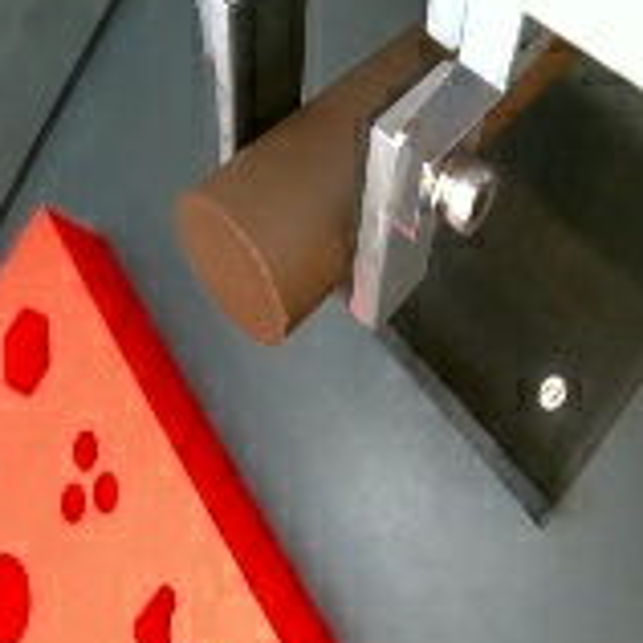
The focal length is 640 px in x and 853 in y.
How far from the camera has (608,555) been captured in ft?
0.863

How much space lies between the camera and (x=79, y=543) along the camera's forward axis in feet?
0.966

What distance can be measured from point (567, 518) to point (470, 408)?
0.170ft

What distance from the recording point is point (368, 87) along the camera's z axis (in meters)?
0.158

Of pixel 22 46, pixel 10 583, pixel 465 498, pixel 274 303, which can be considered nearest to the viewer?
pixel 274 303

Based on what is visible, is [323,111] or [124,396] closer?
[323,111]

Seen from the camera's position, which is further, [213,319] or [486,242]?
[213,319]

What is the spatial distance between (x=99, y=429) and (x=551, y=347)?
8.13 inches

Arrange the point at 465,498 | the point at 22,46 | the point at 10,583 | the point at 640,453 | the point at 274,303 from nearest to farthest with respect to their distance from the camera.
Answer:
the point at 274,303
the point at 640,453
the point at 465,498
the point at 10,583
the point at 22,46

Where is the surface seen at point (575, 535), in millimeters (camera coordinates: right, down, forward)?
(105, 67, 268)

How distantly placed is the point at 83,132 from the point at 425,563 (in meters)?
0.279

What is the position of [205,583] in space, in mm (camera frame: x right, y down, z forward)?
(-50, 85, 269)

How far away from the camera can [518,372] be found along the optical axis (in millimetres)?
278

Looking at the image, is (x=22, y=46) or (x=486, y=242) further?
(x=22, y=46)

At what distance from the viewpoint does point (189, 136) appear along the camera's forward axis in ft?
1.189

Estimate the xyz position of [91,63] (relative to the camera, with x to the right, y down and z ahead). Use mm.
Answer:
(-145, -122, 395)

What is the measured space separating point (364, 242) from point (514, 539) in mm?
184

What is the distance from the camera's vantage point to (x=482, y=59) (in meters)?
0.110

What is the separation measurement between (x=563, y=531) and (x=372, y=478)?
84mm

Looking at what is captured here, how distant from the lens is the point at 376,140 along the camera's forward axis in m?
0.116

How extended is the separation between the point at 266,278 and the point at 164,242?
0.244 metres

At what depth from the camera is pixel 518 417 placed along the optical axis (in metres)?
0.275

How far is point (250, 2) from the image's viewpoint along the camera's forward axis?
0.446 feet
